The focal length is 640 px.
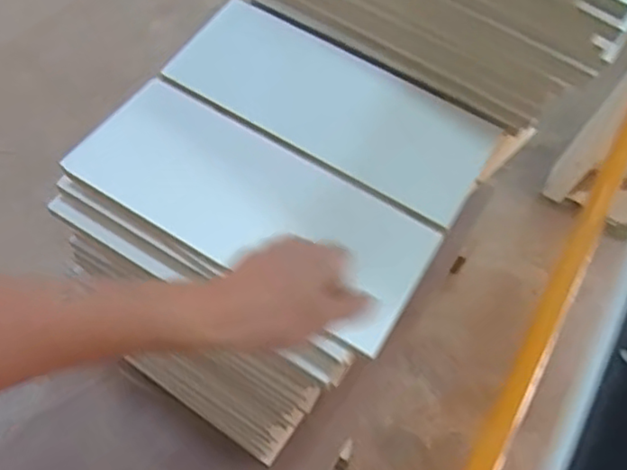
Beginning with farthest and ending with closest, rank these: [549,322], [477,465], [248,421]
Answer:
[248,421] → [549,322] → [477,465]

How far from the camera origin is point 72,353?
377 millimetres

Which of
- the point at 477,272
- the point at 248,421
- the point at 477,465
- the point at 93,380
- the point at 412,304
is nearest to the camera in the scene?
the point at 477,465

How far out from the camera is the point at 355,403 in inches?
52.87

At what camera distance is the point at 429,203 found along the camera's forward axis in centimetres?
94.5

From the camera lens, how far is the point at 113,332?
37.7 centimetres

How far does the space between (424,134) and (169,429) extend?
0.756 meters

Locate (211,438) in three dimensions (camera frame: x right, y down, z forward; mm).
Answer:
(-200, 399, 1239)

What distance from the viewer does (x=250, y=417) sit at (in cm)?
111.9

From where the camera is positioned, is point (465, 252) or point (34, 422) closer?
point (34, 422)

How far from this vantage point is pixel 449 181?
36.17 inches

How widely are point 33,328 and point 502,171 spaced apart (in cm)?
160.8

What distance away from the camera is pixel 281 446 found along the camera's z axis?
1.265 metres

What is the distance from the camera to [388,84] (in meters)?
0.897

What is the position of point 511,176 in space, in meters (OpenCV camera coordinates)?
(0.533, -0.160, 1.793)

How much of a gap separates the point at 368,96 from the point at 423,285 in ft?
2.180

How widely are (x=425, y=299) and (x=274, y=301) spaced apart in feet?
3.537

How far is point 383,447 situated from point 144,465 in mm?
523

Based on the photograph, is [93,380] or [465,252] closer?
[93,380]

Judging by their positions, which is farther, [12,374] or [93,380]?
[93,380]

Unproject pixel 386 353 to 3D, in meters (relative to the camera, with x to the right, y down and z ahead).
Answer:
(0.162, 0.263, 1.444)

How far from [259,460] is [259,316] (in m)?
0.907

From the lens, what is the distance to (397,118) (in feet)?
3.008
